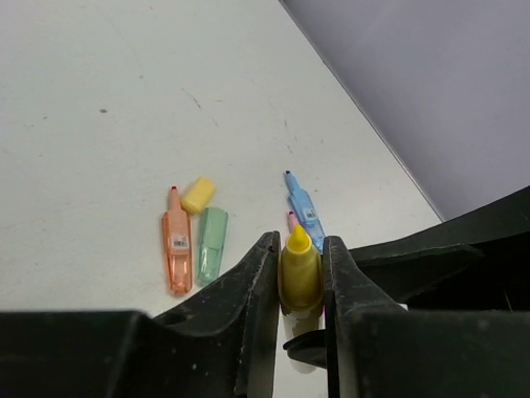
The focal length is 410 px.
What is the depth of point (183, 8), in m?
0.59
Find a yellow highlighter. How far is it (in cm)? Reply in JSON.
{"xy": [197, 197], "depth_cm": 43.3}
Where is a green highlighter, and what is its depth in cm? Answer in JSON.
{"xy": [214, 218], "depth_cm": 43.6}
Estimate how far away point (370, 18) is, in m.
0.69
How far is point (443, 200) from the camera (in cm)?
71.2
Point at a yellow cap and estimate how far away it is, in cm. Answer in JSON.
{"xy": [300, 242], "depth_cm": 12.1}
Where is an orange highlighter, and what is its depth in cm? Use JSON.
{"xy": [176, 225], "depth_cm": 40.9}
